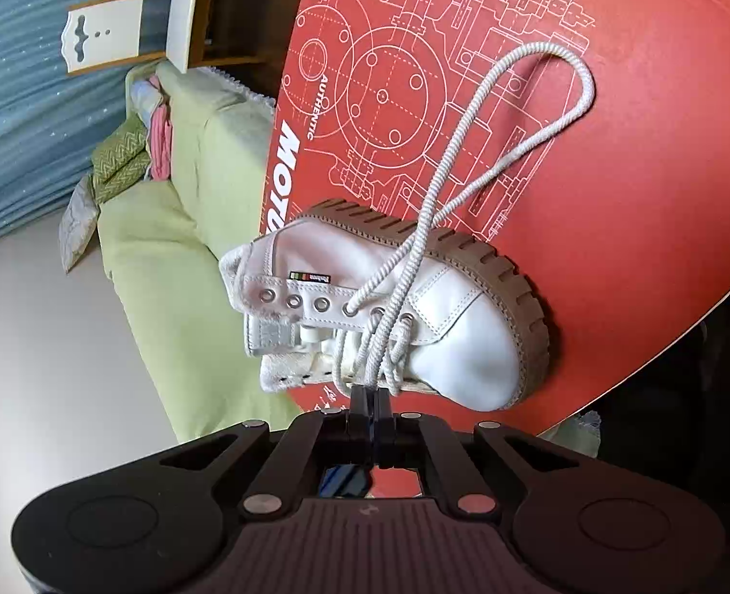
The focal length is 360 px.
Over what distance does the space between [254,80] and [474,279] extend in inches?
68.34

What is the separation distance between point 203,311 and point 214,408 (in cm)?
38.3

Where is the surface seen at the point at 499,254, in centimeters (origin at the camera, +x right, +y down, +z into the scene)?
(8.9, -2.9, 22.6)

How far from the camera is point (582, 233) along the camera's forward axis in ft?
0.580

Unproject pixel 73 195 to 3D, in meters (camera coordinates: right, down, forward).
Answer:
(-1.699, -0.618, 1.530)

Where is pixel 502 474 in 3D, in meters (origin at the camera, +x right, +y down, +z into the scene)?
(0.029, 0.037, 0.066)

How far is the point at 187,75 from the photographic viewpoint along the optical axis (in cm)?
129.9

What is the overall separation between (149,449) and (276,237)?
1354 mm

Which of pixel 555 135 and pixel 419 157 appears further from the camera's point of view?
pixel 419 157

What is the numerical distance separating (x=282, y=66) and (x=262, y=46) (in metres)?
0.220

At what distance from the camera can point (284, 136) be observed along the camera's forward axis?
0.349 metres

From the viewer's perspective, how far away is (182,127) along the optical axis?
1.303 metres

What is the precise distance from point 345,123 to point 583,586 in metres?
0.315

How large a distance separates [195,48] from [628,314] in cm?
160.7

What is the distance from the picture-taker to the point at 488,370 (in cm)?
20.0

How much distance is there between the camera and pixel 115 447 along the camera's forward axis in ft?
3.601

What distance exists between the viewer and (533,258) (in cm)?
20.8

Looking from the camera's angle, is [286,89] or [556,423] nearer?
[556,423]

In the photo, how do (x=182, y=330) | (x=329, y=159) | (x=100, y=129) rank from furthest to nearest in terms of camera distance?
1. (x=100, y=129)
2. (x=182, y=330)
3. (x=329, y=159)

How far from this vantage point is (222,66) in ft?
4.808

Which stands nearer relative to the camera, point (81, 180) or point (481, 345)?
point (481, 345)

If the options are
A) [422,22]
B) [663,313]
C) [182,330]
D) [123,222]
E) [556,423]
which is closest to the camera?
[663,313]

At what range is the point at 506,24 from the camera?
0.500ft
